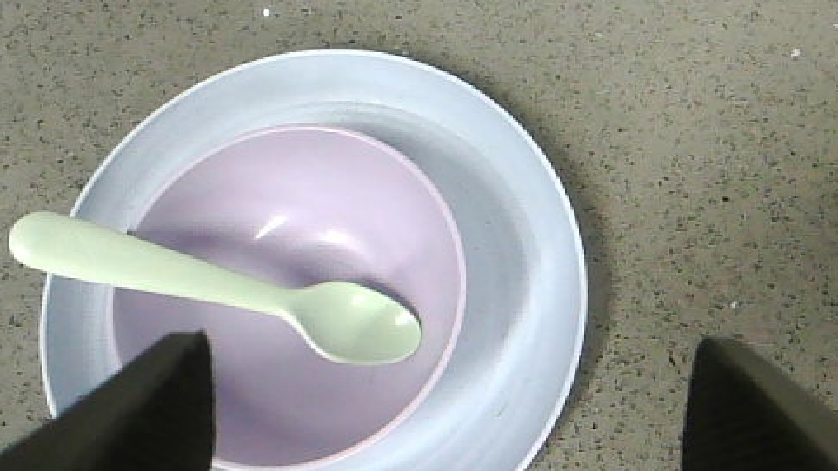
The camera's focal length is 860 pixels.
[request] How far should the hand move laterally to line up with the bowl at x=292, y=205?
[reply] left 69 millimeters
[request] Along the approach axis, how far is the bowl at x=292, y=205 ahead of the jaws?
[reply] 245 millimeters
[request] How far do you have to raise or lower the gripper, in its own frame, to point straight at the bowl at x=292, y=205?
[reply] down 73 millimeters
